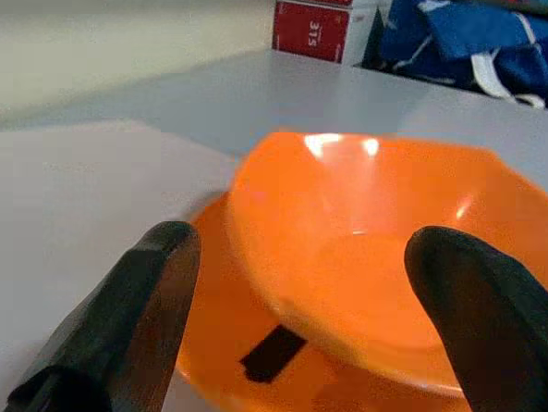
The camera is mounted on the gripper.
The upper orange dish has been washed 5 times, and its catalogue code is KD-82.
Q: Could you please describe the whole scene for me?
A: Two glossy orange dishes sit on a pale grey surface, with one resting at a tilt on the other, and two dark gripper fingers reach in from the bottom of the view. In the background there are a red and white box and some blue fabric with white straps or trim, next to a cream-coloured wall.
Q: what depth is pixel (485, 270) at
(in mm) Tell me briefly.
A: Depth: 72 mm.
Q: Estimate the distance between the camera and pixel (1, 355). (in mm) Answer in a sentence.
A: The depth is 171 mm.
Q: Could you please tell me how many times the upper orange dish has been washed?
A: 5 times
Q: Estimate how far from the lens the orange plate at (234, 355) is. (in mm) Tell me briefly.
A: 171 mm.
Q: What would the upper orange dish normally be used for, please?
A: It would normally be used for holding or serving food.
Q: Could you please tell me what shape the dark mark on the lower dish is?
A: The dark mark is roughly rectangular.
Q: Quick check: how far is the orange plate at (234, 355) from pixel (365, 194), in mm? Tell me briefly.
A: Close to 134 mm.
